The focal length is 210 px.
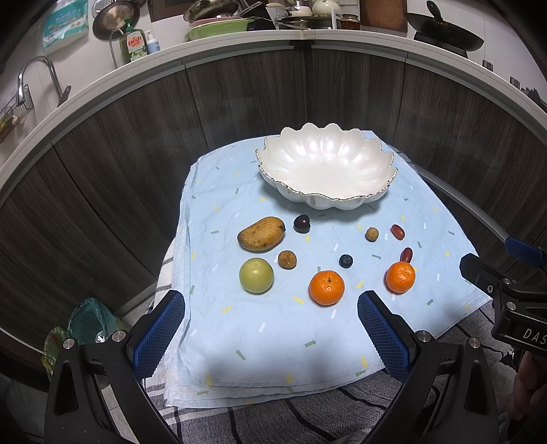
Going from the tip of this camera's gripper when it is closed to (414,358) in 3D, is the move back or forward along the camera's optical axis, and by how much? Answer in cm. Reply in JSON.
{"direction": "back", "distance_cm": 7.8}

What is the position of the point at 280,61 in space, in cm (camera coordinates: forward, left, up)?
(53.7, -3.0, 57.6)

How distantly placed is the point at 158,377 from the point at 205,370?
0.077m

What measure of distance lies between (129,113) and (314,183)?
484 millimetres

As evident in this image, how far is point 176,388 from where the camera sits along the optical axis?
0.598 feet

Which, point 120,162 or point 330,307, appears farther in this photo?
point 120,162

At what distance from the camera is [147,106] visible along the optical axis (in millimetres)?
395

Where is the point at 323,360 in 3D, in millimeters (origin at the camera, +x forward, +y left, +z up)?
(216, -63, -157)

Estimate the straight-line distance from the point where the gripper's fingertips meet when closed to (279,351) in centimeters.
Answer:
15.1

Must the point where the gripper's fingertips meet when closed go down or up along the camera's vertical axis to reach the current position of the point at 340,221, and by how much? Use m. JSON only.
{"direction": "up", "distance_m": 0.054}

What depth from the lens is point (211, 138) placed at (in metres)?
0.583

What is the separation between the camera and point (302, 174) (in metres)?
0.439

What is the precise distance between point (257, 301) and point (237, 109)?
0.570 metres

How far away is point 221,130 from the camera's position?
1.921 ft

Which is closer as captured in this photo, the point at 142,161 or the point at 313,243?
the point at 313,243

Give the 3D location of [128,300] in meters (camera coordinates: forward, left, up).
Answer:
(0.688, 0.591, -0.285)

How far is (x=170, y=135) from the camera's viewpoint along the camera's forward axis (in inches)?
19.17

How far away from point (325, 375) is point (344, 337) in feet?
0.179

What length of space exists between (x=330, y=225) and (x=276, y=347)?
216mm

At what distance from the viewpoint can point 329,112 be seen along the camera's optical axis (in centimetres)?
67.5

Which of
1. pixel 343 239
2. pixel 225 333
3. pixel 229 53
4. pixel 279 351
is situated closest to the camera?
pixel 279 351

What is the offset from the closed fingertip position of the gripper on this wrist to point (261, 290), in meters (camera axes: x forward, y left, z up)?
(0.142, 0.013, -0.043)

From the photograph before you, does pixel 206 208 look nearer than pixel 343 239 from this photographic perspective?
No

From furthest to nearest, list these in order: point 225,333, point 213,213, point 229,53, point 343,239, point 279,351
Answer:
1. point 229,53
2. point 213,213
3. point 343,239
4. point 225,333
5. point 279,351

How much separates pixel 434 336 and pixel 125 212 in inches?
30.01

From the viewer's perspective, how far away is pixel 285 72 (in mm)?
580

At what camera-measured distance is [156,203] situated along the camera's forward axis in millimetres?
578
